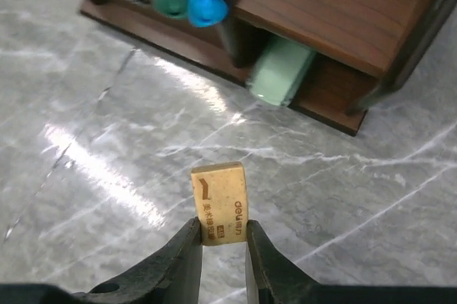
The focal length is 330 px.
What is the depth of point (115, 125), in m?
0.236
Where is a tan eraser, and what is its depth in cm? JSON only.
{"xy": [220, 192], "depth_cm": 13.7}
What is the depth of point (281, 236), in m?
0.229
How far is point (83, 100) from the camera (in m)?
0.237
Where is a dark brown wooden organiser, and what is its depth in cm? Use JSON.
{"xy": [370, 31], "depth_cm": 13.4}
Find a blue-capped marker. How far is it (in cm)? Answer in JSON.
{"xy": [207, 8], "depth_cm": 11.6}
